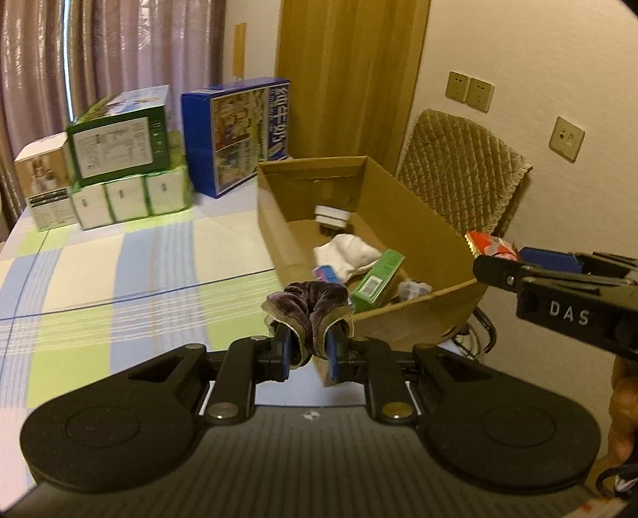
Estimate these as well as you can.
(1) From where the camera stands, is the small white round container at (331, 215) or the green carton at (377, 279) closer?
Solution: green carton
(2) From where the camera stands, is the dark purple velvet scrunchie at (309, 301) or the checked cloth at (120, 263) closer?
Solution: dark purple velvet scrunchie
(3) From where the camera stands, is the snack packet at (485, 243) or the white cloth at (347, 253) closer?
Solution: snack packet
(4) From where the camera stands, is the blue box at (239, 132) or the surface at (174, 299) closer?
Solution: surface at (174, 299)
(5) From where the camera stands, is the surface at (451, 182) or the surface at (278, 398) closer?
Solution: surface at (278, 398)
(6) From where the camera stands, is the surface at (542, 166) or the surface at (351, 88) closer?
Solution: surface at (542, 166)
